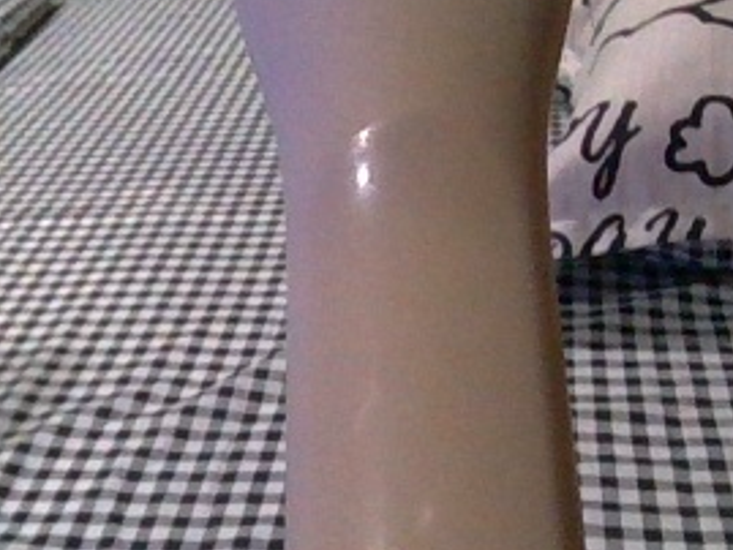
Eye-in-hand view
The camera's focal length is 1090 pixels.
What's the distance from my viewpoint to pixel column 208, row 513 (inches)? Tell me briefly. -> Approximately 26.3 in.
For this photo, is the brush at column 418, row 240 or pixel column 121, row 398 closer to the camera? Tell me briefly. -> I'd say the brush at column 418, row 240.
how far the brush at column 418, row 240 from pixel column 391, row 189
I need it in inches. Tell me briefly. -> Around 0.2 in, point to point.
